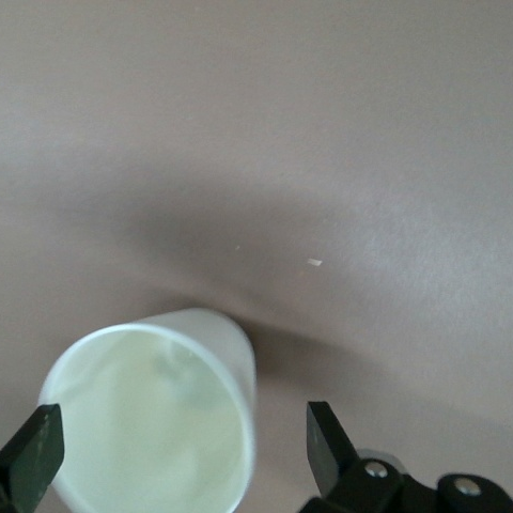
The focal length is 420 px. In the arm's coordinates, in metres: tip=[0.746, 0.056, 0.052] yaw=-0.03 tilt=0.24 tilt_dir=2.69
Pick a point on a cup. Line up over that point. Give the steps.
Cup: pixel (153, 392)
Going straight down, the gripper lands at: (211, 371)
Error right in the image ≈ -0.027 m
Error up in the image ≈ -0.009 m
Image right, in the arm's axes = (cos(yaw), sin(yaw)) = (cos(-0.03), sin(-0.03)) = (1.000, -0.030)
Image up, in the arm's axes = (-sin(yaw), cos(yaw)) = (0.030, 1.000)
Move = error right × image right + error up × image up = -0.027 × (1.000, -0.030) + (-0.009) × (0.030, 1.000) = (-0.027, -0.008) m
Goal = tip + move = (0.746, 0.056) + (-0.027, -0.008) = (0.719, 0.048) m
Length of the move = √((-0.027)² + (-0.008)²) = 0.028 m
Lined up to begin with (within 0.02 m)? 0.028 ≥ 0.02, so no
